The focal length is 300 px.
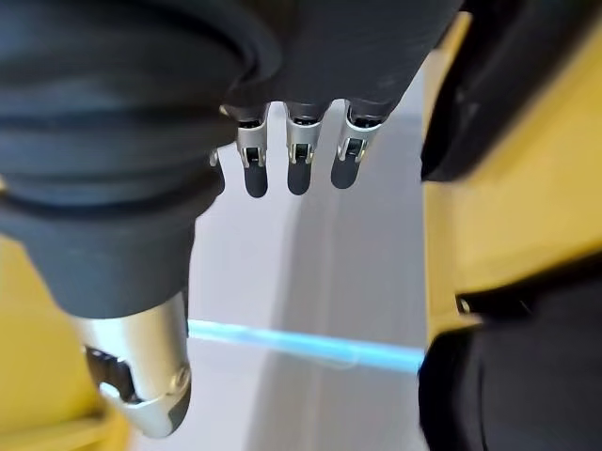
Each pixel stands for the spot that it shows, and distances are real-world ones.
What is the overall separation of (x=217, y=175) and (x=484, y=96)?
0.152 m

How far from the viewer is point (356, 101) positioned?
118 mm

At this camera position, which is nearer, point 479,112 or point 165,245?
point 165,245

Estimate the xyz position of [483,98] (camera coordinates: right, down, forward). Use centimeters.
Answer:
(9.9, -7.2, 15.1)

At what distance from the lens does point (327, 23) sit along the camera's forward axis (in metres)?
0.070

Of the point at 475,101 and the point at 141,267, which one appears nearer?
the point at 141,267

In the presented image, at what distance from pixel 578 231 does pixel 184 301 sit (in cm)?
15.1

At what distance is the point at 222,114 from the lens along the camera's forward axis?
61mm

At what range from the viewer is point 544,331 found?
124 millimetres

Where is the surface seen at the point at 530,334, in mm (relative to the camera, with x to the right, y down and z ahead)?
(105, 41, 128)

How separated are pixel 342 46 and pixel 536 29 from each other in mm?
104

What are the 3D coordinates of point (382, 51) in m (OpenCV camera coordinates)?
(0.026, -0.051, 0.080)

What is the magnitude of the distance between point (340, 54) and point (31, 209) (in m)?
0.077

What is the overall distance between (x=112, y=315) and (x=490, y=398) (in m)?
0.167

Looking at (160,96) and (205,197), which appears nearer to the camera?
(160,96)

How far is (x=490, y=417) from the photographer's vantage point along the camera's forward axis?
14.2 centimetres

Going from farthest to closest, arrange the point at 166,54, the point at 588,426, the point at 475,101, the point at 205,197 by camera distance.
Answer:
the point at 475,101
the point at 588,426
the point at 205,197
the point at 166,54

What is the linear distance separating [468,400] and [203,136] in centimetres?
17.9

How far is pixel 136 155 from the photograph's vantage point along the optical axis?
45mm

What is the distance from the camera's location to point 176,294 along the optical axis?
78 mm

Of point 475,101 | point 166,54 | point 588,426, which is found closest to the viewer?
point 166,54

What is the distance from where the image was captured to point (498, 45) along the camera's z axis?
0.122 m

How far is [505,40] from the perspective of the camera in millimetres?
124
